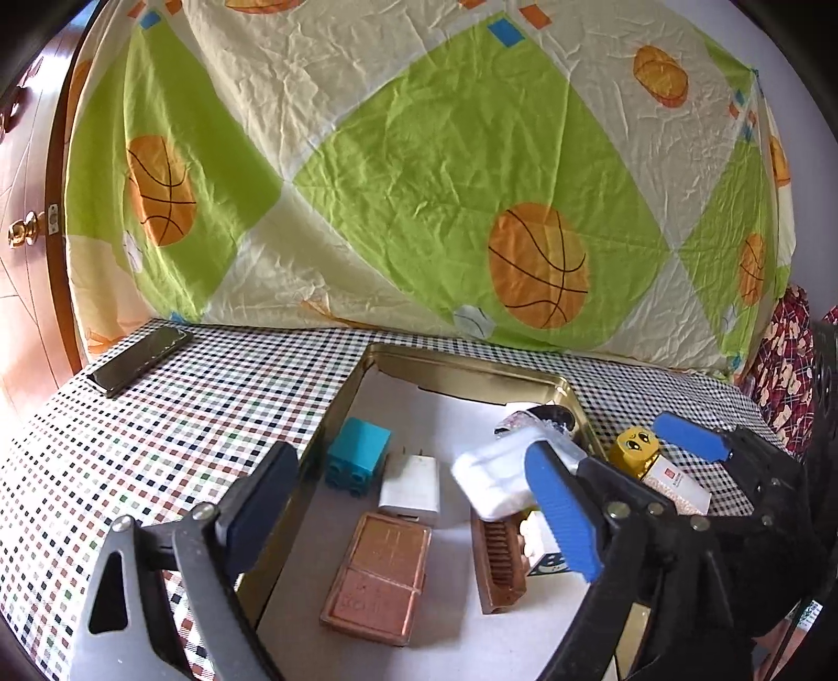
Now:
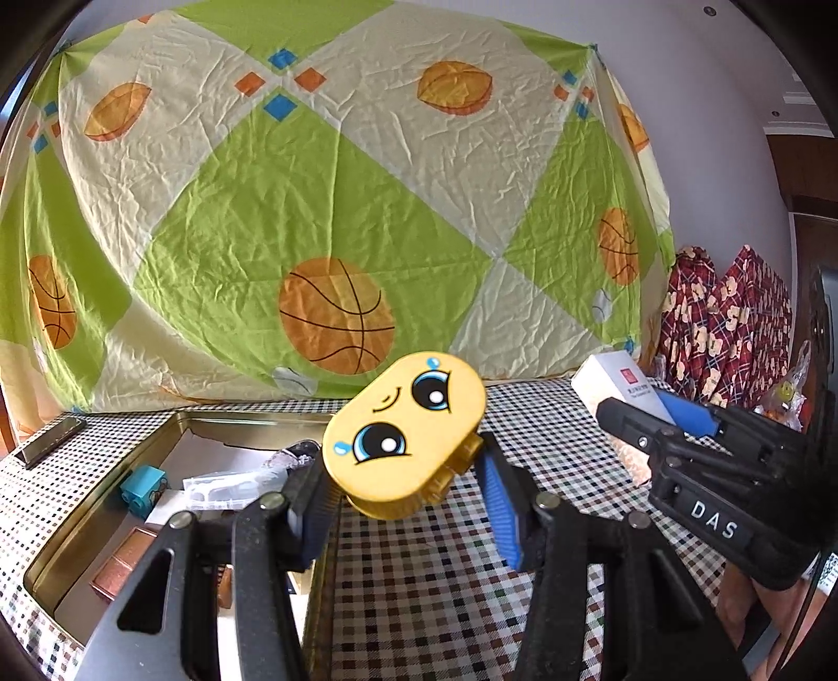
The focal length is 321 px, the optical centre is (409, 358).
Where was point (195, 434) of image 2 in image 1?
[382, 371]
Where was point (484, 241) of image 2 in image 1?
[669, 234]
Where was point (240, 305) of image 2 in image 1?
[445, 230]
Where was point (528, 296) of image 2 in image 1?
[685, 294]
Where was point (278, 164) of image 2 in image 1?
[506, 92]
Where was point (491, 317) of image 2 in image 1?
[657, 305]
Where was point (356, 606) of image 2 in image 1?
hidden
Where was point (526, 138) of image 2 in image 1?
[709, 147]
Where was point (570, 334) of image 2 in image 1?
[702, 337]
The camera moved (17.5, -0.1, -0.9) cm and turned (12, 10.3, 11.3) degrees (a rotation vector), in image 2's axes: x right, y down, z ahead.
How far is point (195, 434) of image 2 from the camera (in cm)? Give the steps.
Match in image 1: (382, 371)
Lens distortion: too large to triangulate
Depth by eye: about 30.1 cm
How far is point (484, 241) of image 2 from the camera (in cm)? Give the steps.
Match in image 1: (669, 234)
Lens distortion: too large to triangulate
Depth by eye: about 44.5 cm
